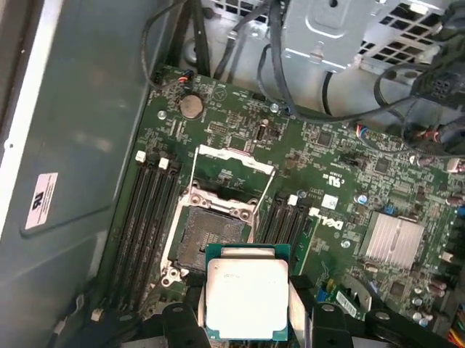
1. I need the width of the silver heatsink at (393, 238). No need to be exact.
Somewhere near 5cm.
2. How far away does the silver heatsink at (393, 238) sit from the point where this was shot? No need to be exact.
The camera is 26cm from the silver heatsink at (393, 238).
